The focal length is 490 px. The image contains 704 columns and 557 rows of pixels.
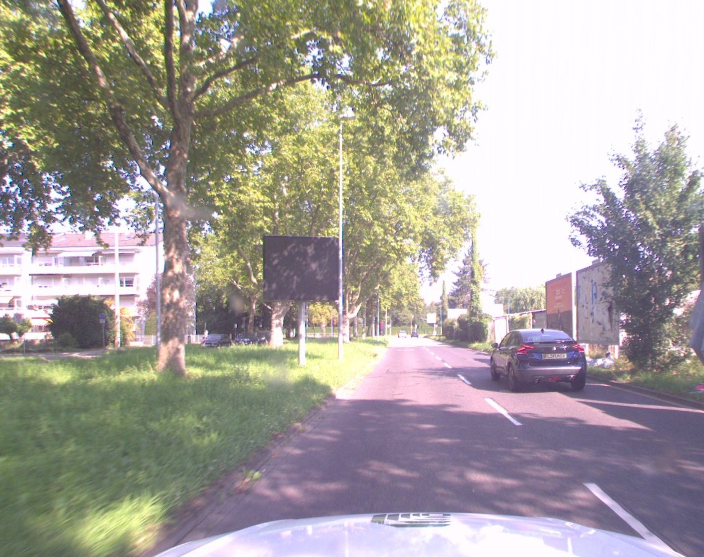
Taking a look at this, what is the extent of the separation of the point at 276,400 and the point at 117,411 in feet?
8.19

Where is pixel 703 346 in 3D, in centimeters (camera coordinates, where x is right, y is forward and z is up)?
(739, 939, -139)

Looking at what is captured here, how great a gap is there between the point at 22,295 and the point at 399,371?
2651 inches

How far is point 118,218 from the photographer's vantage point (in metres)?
15.7

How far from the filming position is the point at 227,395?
8.07 metres

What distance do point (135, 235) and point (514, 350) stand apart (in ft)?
68.6

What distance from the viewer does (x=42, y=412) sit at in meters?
6.37

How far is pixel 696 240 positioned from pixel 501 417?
22.2 feet

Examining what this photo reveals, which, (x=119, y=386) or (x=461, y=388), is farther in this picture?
(x=461, y=388)

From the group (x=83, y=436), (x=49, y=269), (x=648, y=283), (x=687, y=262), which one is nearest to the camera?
(x=83, y=436)

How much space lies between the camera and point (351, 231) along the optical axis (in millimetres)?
35700

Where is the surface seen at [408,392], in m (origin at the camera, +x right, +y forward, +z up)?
(1.39, 11.41, -2.72)

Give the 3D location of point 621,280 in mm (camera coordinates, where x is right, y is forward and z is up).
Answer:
(7536, 12852, -45)

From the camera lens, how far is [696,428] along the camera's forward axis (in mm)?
6201

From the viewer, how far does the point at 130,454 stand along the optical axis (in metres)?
4.64

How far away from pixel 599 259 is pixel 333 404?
36.4 ft

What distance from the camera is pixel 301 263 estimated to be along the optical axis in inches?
654

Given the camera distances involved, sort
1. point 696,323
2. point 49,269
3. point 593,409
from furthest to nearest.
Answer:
1. point 49,269
2. point 696,323
3. point 593,409

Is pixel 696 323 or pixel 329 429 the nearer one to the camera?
pixel 329 429

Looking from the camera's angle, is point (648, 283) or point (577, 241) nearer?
point (648, 283)

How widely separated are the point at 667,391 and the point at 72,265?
7038 centimetres

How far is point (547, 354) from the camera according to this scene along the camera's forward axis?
10114 mm

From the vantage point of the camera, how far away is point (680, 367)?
10823 mm
